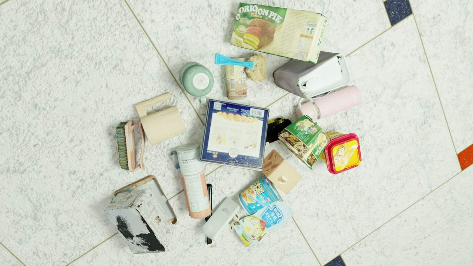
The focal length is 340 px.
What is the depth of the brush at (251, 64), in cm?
88.4
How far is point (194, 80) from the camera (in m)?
0.87
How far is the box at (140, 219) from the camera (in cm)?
99.5
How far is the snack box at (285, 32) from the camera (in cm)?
86.9
